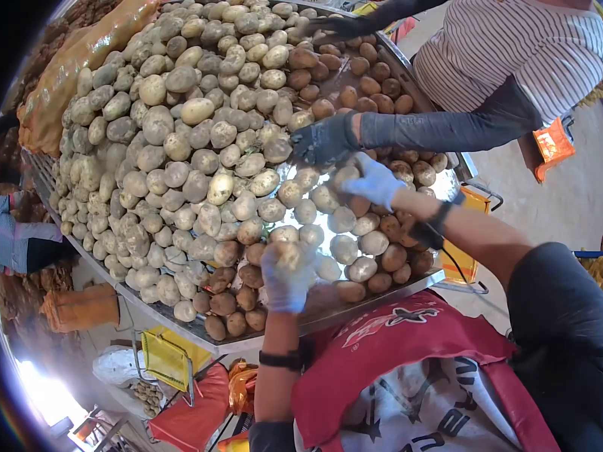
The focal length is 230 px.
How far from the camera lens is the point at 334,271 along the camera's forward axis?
0.477 metres

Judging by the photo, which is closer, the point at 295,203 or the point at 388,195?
the point at 388,195

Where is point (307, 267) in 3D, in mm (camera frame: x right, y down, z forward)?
(9, 74, 410)

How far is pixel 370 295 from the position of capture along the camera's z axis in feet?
1.582

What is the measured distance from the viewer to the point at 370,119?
346 millimetres

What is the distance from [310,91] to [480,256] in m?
0.498

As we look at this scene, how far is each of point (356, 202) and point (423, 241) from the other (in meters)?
0.167

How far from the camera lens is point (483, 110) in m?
0.240

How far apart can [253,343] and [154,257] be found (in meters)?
0.304

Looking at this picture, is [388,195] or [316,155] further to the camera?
[316,155]

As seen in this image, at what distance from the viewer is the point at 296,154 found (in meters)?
0.441

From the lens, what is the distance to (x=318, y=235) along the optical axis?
0.478m

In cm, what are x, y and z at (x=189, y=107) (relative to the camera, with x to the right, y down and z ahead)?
(-24.6, -24.6, 40.1)

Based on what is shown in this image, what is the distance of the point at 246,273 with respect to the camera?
1.508 feet

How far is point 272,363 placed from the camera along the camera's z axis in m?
0.321

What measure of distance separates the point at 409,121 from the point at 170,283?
22.94 inches

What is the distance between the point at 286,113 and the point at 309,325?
0.480 m

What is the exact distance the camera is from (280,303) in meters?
0.350

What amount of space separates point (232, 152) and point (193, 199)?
0.124m

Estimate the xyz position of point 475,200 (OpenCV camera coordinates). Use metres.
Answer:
(0.521, -0.078, 0.552)

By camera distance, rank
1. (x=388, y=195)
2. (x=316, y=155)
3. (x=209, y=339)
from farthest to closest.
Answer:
(x=209, y=339)
(x=316, y=155)
(x=388, y=195)

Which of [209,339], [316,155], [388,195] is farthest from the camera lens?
[209,339]
